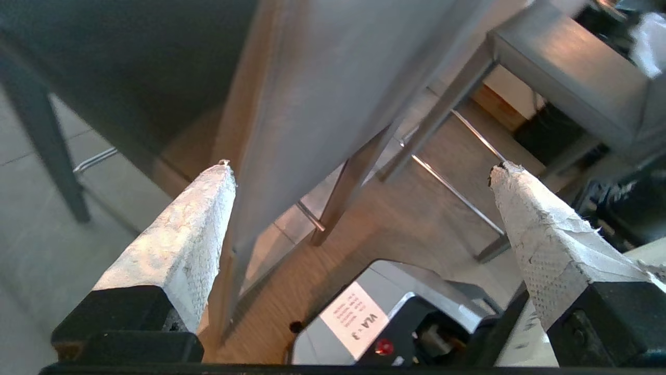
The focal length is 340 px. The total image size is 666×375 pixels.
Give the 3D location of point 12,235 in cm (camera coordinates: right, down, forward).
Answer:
(-69.9, 9.4, 72.2)

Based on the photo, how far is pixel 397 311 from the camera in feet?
2.10

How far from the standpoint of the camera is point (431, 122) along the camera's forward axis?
2.974 feet

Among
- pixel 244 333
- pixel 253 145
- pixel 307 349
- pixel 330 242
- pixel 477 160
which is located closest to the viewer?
pixel 253 145

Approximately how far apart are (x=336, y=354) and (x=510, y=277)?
84.6 cm

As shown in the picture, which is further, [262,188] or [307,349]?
[307,349]

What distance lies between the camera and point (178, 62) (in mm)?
377

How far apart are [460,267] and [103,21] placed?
3.581ft

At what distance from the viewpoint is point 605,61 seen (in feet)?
2.71

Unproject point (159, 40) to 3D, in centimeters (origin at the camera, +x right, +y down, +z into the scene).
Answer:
(-20.1, -17.5, 38.5)

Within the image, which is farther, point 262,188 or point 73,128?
point 73,128

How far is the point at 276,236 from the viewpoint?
3.082 feet

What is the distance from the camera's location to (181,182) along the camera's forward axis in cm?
31.5

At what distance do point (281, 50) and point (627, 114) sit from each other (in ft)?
2.83

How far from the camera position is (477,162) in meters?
1.44

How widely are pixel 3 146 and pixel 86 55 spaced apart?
743 millimetres

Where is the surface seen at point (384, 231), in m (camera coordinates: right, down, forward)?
(0.160, 0.125, 1.079)

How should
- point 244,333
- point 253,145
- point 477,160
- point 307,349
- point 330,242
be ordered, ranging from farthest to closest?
point 477,160, point 330,242, point 244,333, point 307,349, point 253,145

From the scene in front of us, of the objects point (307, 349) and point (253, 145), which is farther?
point (307, 349)

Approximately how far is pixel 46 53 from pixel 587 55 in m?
1.02

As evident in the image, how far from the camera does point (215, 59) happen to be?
39.7 cm

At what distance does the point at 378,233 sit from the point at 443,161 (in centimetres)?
49.6

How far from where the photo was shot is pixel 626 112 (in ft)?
2.34
